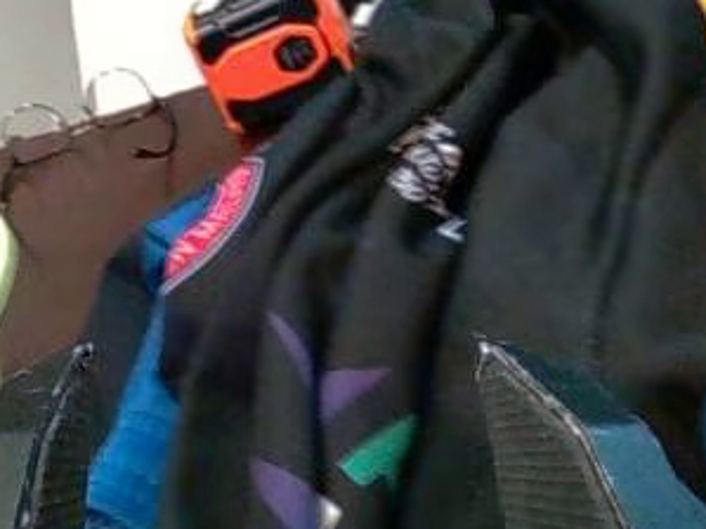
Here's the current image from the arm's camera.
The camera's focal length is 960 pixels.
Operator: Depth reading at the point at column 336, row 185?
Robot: Approximately 21.9 cm
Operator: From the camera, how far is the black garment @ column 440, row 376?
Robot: Approximately 18.4 cm
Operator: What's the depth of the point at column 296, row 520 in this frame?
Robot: Approximately 16.5 cm
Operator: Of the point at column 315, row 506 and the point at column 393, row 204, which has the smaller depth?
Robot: The point at column 315, row 506
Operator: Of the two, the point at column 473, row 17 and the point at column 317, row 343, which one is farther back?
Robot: The point at column 473, row 17
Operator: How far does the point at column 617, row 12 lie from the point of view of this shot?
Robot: Approximately 22.2 cm
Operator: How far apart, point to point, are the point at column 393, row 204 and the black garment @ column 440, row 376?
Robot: Approximately 4.2 cm
